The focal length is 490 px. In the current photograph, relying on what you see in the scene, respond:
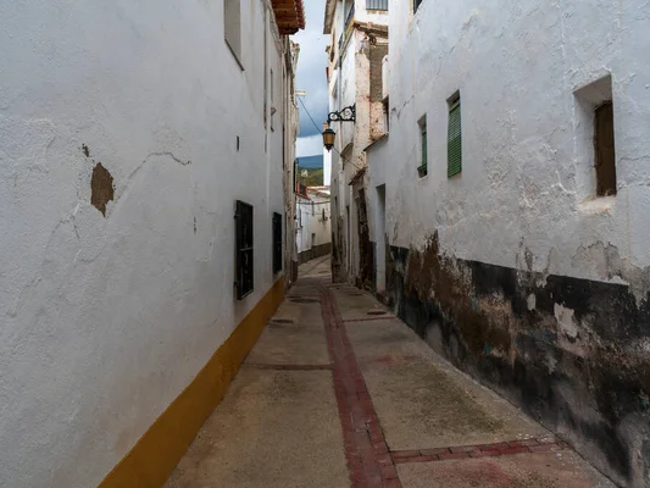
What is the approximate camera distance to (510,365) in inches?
174

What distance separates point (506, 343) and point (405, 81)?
5267 mm

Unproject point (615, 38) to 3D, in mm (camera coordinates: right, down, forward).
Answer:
(1767, -1251, 2973)

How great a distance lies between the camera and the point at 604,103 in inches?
129

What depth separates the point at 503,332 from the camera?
4.52 metres

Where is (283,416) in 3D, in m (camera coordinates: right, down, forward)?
(-0.37, 1.55, 4.35)

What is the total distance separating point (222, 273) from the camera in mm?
4909

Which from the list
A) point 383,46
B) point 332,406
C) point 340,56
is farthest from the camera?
point 340,56

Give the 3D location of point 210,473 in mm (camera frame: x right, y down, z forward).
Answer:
(-779, 1561, 3292)

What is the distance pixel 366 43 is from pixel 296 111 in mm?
5085

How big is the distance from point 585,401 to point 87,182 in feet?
11.0

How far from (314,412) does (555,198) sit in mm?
2747

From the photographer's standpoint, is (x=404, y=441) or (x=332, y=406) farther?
(x=332, y=406)

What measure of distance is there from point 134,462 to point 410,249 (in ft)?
19.8

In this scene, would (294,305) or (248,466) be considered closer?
(248,466)

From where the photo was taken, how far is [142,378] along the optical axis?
9.27 ft

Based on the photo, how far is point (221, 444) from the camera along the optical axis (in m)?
3.75

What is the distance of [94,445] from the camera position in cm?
222

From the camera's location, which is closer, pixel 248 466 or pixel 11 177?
pixel 11 177

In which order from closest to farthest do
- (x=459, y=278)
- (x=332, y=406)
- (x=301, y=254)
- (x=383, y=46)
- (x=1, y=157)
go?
(x=1, y=157), (x=332, y=406), (x=459, y=278), (x=383, y=46), (x=301, y=254)

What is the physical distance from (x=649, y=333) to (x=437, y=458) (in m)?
1.65

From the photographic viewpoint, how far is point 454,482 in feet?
10.4

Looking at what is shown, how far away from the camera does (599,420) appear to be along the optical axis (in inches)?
125
